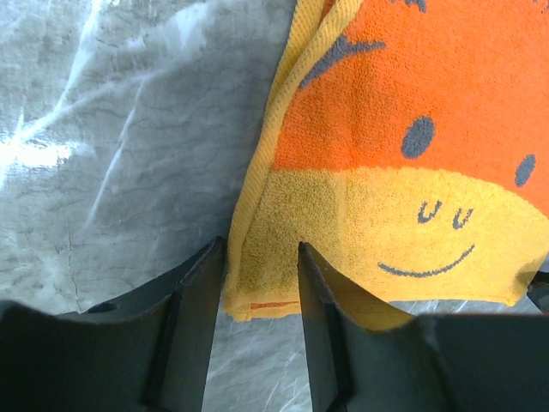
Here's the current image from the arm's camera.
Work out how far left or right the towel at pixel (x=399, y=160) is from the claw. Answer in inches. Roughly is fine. 3 to the right
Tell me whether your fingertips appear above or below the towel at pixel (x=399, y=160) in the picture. below
